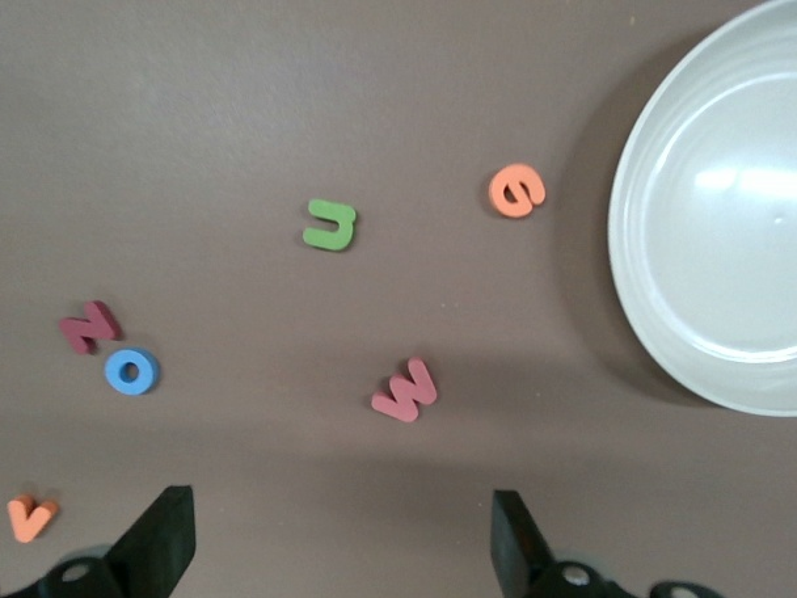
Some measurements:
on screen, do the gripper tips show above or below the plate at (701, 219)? The gripper tips appear below the plate at (701, 219) in the photo.
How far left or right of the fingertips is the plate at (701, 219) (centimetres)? Should be 18 centimetres right.
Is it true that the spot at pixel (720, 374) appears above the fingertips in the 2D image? Yes.
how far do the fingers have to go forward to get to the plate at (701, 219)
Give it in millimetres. Roughly 104 millimetres ahead of the tips.
